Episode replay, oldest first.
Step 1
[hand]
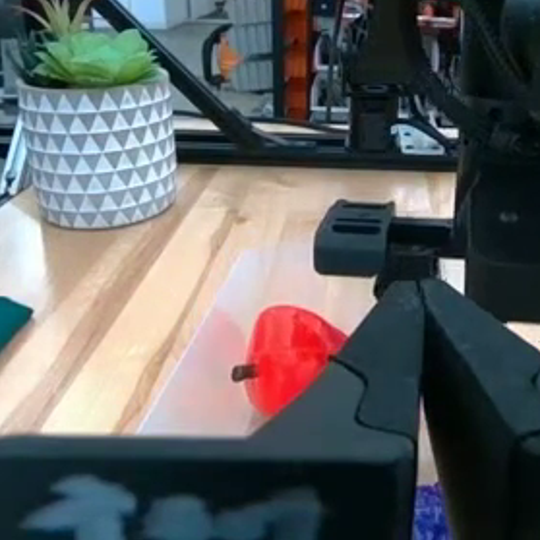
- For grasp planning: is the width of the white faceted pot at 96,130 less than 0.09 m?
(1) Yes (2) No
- (2)
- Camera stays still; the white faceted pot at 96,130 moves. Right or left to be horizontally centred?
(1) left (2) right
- (2)
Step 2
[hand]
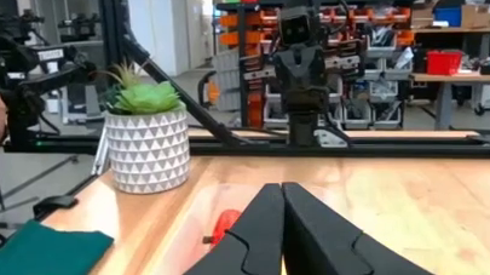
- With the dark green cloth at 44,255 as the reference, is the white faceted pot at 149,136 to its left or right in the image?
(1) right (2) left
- (1)
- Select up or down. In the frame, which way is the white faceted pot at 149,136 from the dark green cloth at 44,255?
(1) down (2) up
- (2)
